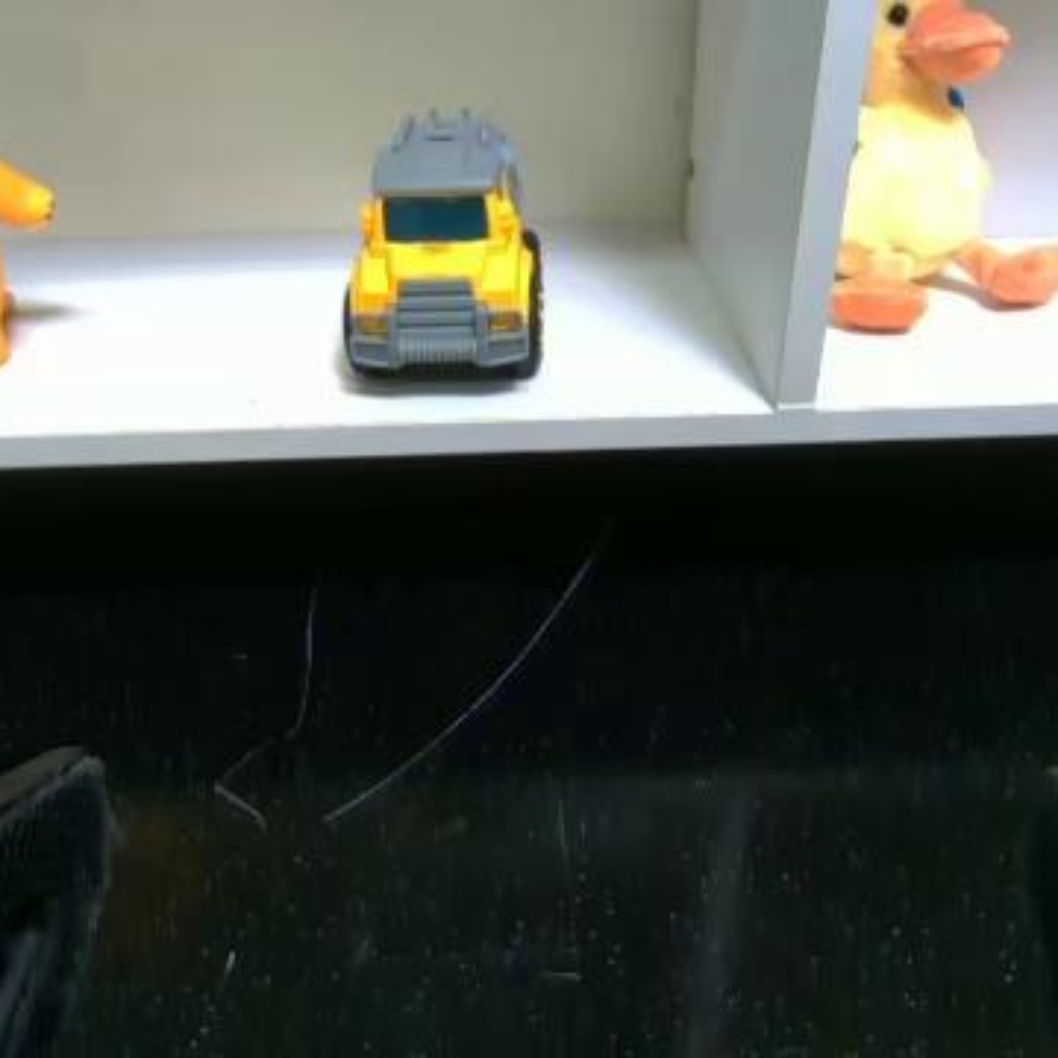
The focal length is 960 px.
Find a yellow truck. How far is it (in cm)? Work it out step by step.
Position in the image: (448, 268)
Edges: (367, 244), (540, 247)
Apparent size = sqrt((540 - 367)^2 + (247 - 244)^2) = 173 px
Actual size ≈ 5.5 cm
Depth = focal length * actual size / apparent size = 960 * 5.5 / 173 = 30.5 cm
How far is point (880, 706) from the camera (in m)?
0.324
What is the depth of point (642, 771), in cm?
30.3
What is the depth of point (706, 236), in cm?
39.3
